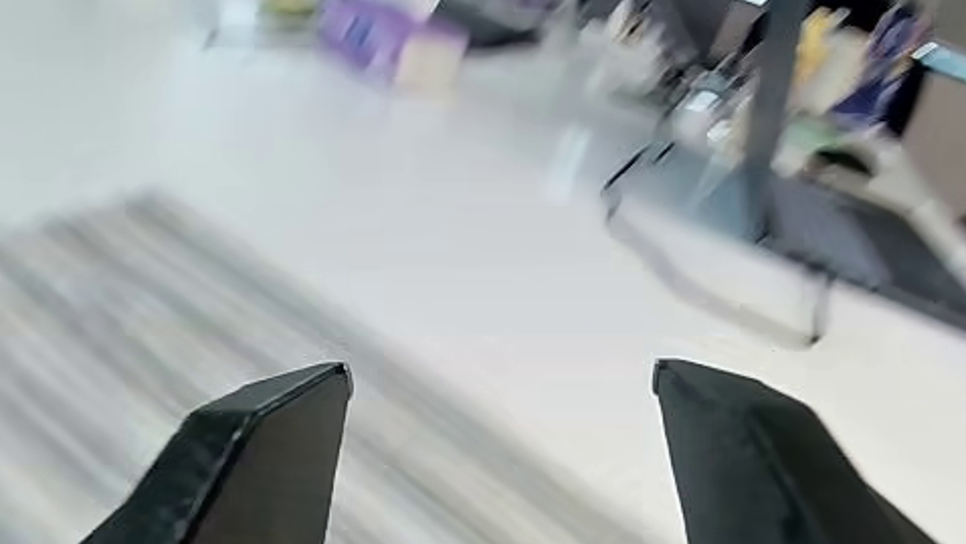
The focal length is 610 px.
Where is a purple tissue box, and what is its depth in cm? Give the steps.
Location: (407, 51)
Edge pixels: (321, 21), (457, 65)
Size in the image = √((457 − 321)² + (65 − 21)²) = 143 px
Actual size ≈ 14.2 cm
Depth = focal length × actual size ÷ size in the image = 610 × 14.2 ÷ 143 = 60.6 cm
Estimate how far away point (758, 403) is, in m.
0.07
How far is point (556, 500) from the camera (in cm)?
24.3
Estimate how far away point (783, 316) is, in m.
0.44
